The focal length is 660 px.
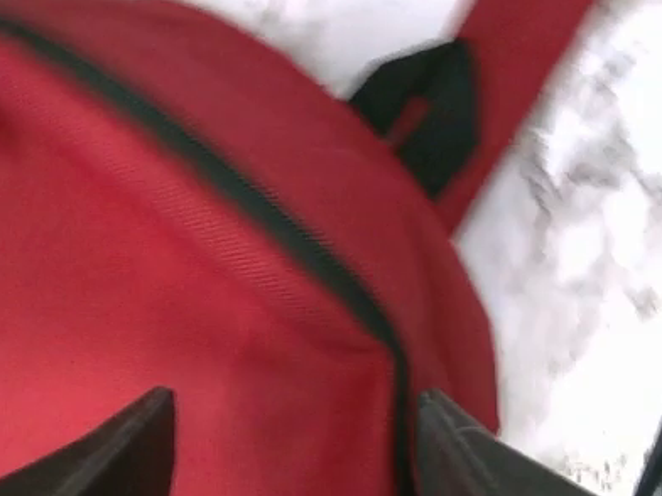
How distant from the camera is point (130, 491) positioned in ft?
0.346

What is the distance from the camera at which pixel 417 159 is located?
24.5 centimetres

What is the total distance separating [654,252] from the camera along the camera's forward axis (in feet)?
0.775

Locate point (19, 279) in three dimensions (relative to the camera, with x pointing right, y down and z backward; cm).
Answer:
(-9.5, 1.0, -19.9)

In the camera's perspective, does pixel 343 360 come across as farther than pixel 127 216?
No

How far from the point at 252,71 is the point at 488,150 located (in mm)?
97

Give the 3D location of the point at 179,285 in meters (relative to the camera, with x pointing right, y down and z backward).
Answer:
(-0.042, 0.011, -0.185)

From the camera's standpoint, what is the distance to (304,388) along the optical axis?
0.562 feet

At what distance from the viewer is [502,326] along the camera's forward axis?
25.4 centimetres

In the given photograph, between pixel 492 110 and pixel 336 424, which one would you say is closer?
pixel 336 424

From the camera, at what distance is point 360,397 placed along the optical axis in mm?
168

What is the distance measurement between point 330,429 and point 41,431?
90 mm

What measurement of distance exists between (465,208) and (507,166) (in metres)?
0.022

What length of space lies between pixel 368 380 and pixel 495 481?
80mm

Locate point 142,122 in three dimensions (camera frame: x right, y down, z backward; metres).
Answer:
(-0.046, -0.031, -0.165)

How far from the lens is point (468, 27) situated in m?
0.250

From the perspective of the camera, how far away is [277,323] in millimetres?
172

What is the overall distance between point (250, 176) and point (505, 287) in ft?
0.427

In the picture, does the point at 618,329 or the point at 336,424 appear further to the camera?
the point at 618,329

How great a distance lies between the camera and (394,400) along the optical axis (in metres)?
0.165

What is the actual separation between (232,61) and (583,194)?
0.436 ft

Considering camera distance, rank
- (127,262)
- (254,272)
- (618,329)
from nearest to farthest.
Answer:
(254,272)
(127,262)
(618,329)

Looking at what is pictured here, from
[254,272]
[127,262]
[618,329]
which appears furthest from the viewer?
[618,329]
